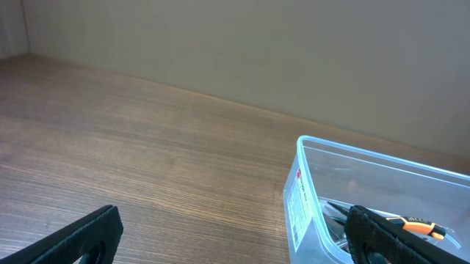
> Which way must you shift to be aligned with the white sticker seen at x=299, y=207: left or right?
right
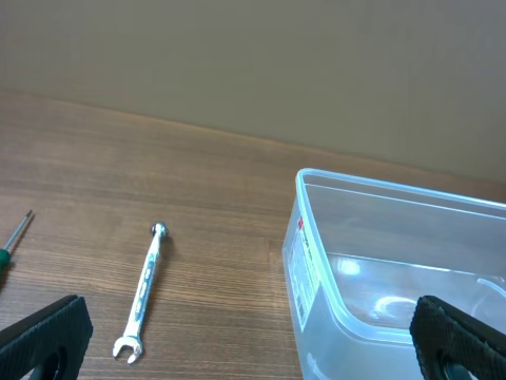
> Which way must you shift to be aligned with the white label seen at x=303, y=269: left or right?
right
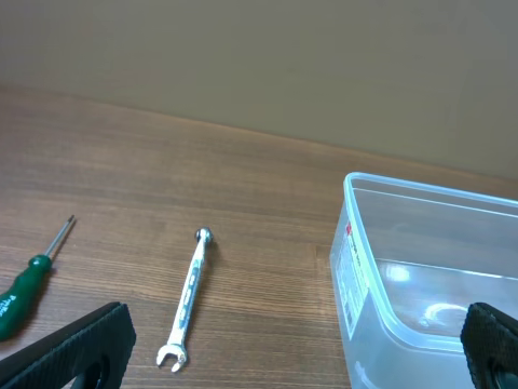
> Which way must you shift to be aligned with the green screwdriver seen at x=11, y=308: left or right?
left
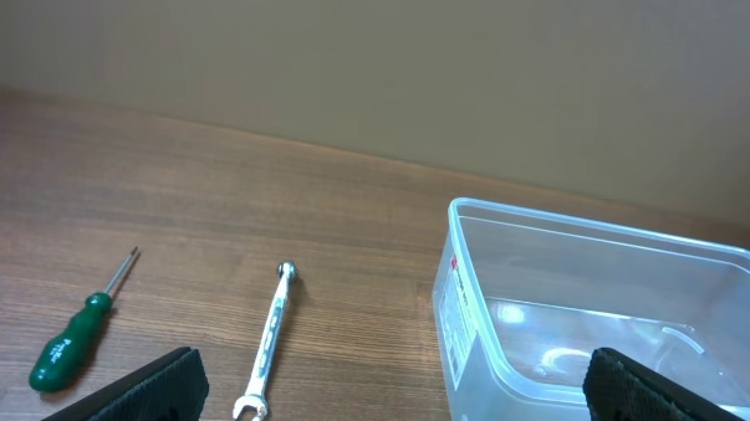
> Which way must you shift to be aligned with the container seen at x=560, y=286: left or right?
right
